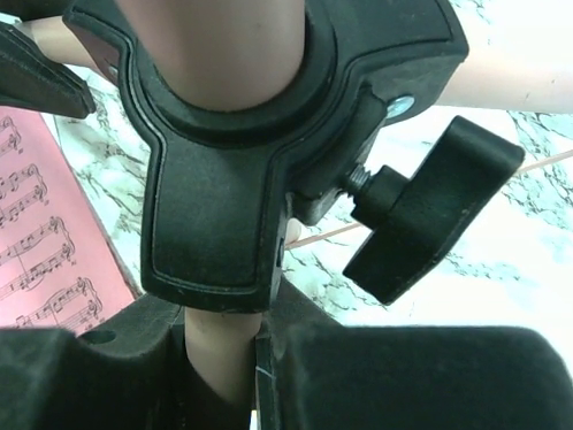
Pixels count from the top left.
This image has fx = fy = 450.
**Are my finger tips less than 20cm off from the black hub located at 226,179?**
yes

